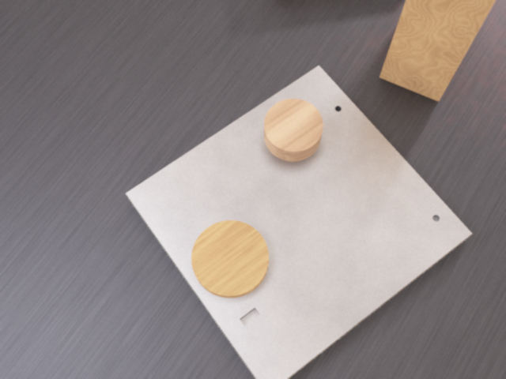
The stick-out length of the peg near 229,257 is 0.7 cm.
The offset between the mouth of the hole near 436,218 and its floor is 0.4 cm.
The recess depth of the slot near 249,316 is 0.4 cm.
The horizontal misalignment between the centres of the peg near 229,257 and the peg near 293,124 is 8.5 cm.
